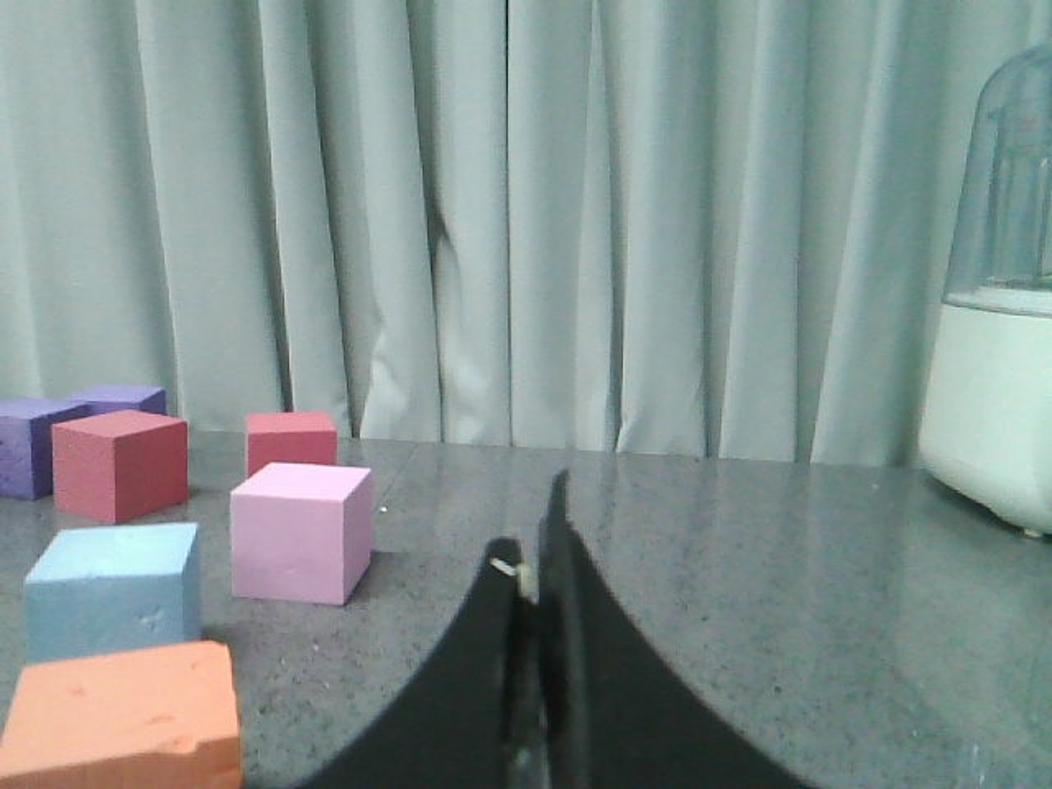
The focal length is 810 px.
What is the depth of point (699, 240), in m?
0.751
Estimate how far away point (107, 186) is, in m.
0.769
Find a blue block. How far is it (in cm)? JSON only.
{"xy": [114, 585], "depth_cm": 33.9}
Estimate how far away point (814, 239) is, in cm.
75.8
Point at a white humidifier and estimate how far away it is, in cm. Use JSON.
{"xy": [995, 378], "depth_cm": 61.9}
